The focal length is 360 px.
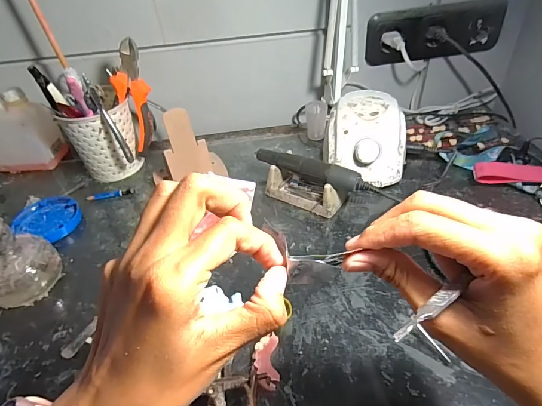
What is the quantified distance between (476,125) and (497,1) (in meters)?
0.187

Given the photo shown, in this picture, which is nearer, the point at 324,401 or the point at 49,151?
the point at 324,401

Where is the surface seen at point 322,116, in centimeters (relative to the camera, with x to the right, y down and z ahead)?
(7.6, -12.6, 52.6)

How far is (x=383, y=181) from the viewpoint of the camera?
472 millimetres

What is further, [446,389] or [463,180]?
[463,180]

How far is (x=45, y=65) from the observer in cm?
54.5

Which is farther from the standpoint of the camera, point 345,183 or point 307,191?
point 307,191

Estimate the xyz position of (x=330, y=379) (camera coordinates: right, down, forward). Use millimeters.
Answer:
(51, 151, 310)

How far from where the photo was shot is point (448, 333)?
17.4 cm

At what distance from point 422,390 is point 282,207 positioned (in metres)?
0.258

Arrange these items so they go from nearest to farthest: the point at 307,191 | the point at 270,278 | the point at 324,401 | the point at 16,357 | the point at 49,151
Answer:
the point at 270,278
the point at 324,401
the point at 16,357
the point at 307,191
the point at 49,151

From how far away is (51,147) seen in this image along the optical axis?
0.568 meters

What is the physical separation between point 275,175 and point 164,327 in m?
0.342

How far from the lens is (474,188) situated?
48.3cm

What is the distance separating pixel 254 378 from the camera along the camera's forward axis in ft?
0.933

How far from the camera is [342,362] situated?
321 millimetres

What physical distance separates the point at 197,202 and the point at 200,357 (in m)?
0.072

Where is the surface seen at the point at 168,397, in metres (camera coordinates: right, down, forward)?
(-0.046, 0.089, 0.164)

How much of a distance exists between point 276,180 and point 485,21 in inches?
17.12

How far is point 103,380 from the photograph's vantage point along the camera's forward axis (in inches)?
6.50

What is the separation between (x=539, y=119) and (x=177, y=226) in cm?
63.1

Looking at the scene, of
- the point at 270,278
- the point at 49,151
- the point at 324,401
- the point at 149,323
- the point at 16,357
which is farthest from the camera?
the point at 49,151

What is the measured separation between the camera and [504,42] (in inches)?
24.52
